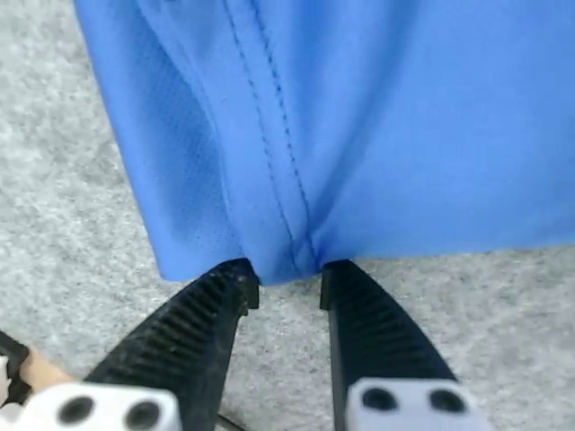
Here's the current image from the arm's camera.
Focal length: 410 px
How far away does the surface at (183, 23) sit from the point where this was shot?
Close to 9.0 cm.

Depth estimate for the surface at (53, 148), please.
11.1 cm or so.

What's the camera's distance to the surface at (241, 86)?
Roughly 9.7 cm from the viewpoint.

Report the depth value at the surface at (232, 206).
11.2 cm, roughly.

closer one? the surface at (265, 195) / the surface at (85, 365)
The surface at (265, 195) is the nearer one.

